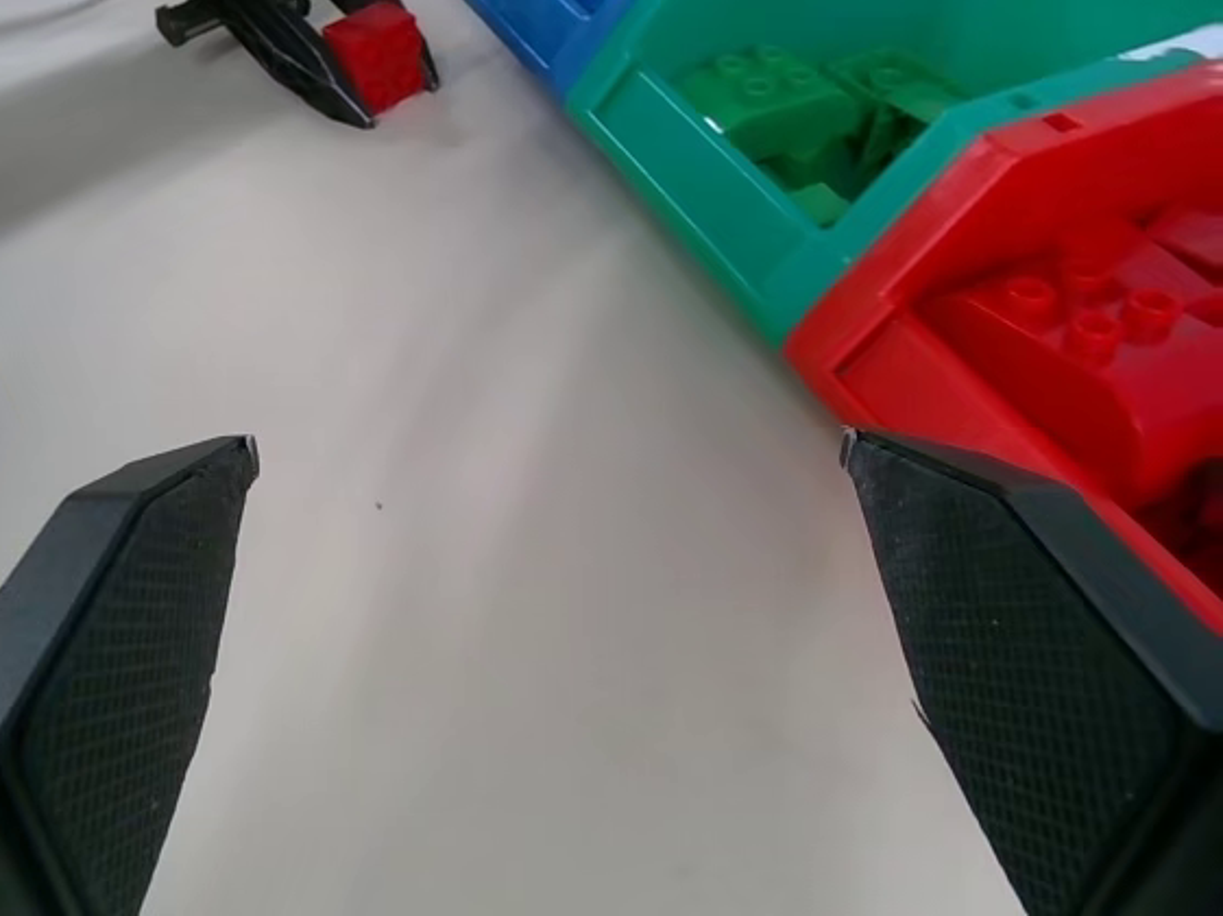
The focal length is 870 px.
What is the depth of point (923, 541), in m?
0.086
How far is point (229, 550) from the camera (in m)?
0.092
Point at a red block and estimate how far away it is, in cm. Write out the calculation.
Pixel: (378, 44)
Opposite edges: (348, 72), (419, 32)
Span in the image = √((419 − 348)² + (72 − 32)²) = 81 px
Actual span ≈ 3.1 cm
Depth = focal length × actual span ÷ span in the image = 870 × 3.1 ÷ 81 = 33.3 cm
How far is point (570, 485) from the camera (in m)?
0.231
